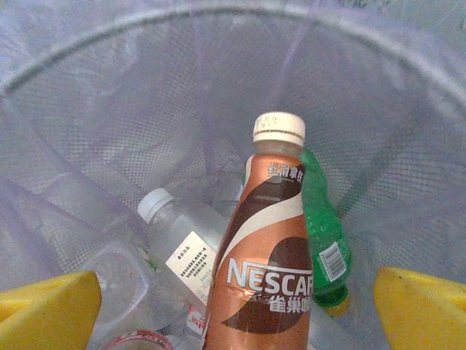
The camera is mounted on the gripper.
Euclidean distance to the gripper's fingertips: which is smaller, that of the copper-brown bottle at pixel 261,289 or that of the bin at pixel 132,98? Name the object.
The copper-brown bottle.
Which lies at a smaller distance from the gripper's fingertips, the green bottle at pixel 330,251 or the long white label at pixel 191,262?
The long white label.
